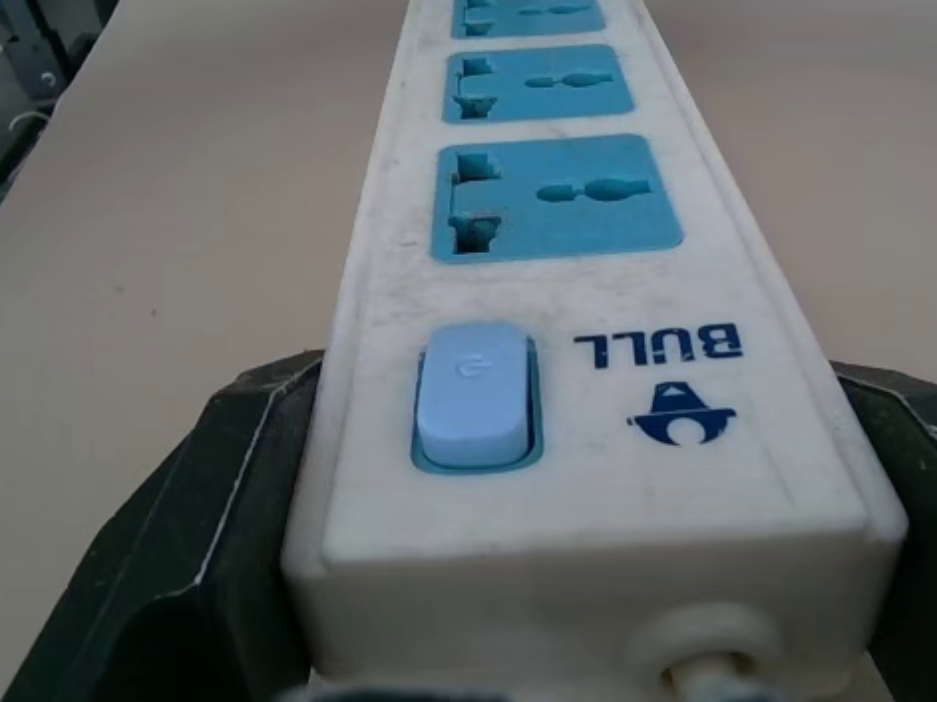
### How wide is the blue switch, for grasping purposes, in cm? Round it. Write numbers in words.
One centimetre.

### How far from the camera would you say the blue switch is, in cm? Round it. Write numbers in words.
Seven centimetres.

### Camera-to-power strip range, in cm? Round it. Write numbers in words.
Seven centimetres.

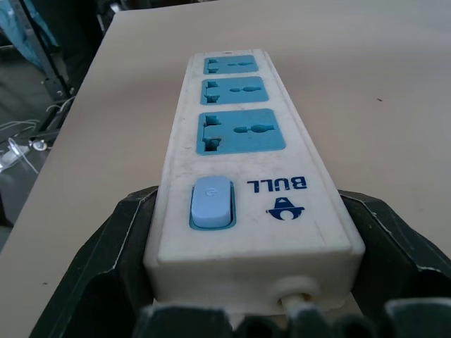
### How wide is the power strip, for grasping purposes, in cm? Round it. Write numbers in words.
Six centimetres.

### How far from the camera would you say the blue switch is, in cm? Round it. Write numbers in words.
Eight centimetres.

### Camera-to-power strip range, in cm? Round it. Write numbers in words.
Seven centimetres.

